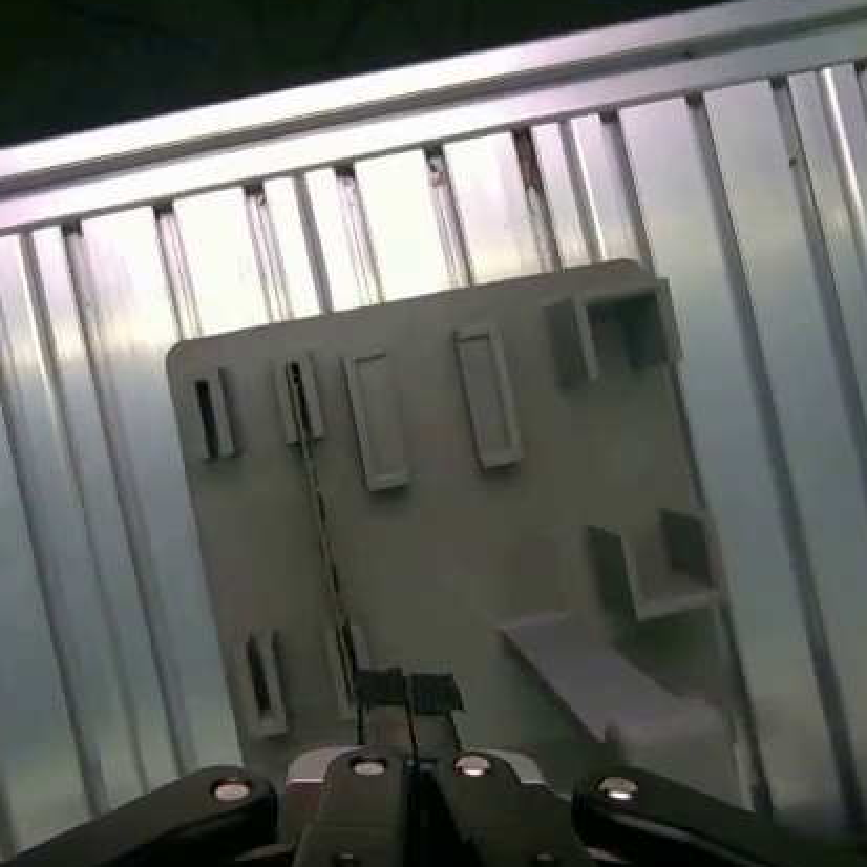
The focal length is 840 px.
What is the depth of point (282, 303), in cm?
35.6
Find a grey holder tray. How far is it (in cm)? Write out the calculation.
Position in the image: (523, 542)
Edges: (216, 614), (710, 524)
Span in pixels = sqrt((710 - 216)^2 + (614 - 524)^2) = 502 px
Physical span ≈ 19.8 cm
Depth = focal length * physical span / span in pixels = 840 * 19.8 / 502 = 33.1 cm
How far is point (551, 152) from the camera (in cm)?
36.2
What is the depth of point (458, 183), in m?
0.36
